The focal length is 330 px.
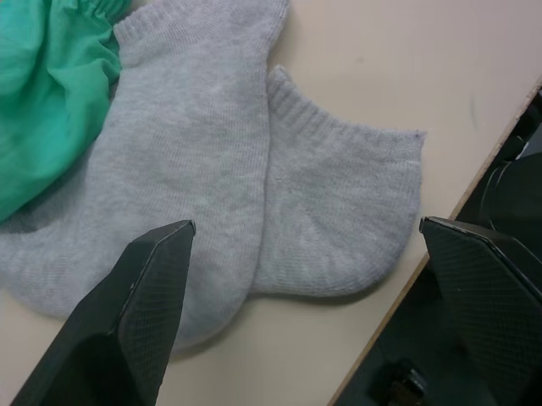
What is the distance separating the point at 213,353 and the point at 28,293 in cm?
8.3

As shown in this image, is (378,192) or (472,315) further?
(378,192)

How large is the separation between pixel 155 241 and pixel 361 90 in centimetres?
10.5

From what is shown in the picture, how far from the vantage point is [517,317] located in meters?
0.06

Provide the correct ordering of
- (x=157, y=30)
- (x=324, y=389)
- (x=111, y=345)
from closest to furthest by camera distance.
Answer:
(x=111, y=345) < (x=324, y=389) < (x=157, y=30)

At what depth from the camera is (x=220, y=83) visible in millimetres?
137

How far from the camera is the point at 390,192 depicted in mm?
115

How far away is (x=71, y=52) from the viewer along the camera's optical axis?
0.16 metres

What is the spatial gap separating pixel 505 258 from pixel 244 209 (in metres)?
0.08

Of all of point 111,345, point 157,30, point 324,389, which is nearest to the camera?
point 111,345

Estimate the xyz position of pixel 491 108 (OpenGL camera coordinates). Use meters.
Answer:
(0.086, 0.036, -0.128)

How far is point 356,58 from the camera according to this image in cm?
14.4

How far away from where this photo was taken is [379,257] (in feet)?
0.37

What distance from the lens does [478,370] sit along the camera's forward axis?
0.238ft

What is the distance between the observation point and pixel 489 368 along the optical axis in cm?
6.9

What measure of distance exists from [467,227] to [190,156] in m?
0.10

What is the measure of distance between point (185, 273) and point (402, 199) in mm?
75

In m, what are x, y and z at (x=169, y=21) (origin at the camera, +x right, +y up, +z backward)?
(-0.048, 0.087, -0.158)

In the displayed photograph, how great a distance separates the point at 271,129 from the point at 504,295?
95 mm

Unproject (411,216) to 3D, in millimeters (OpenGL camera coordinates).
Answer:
(48, -5, -112)

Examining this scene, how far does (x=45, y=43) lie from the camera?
6.26 inches

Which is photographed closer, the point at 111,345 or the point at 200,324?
the point at 111,345

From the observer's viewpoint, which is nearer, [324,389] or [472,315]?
[472,315]
